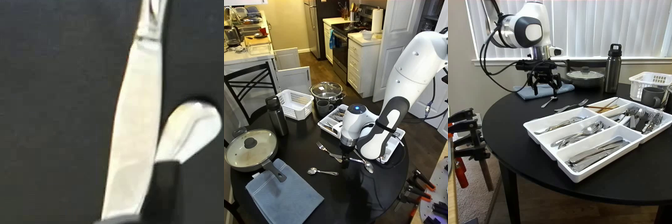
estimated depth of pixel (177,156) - 0.239 m
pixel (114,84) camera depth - 0.233 m
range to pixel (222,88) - 0.224 m
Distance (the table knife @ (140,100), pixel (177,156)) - 0.029 m
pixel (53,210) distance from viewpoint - 0.267 m
